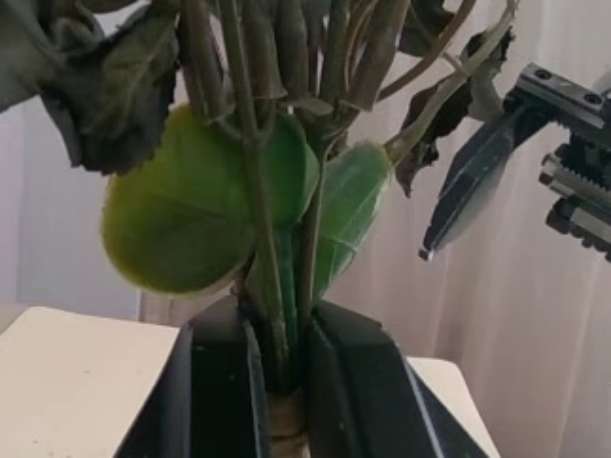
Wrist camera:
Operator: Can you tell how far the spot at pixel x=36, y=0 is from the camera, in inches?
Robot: Around 3.2 inches.
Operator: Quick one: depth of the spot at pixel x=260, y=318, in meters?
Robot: Looks like 0.092 meters.
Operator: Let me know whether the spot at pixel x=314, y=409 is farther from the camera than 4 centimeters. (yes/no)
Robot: yes
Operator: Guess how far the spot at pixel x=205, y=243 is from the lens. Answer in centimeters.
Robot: Around 9.1 centimeters.
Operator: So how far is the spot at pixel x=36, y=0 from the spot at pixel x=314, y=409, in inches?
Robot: The distance is about 2.2 inches.
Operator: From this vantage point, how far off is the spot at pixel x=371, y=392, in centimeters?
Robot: 7.6 centimeters from the camera.
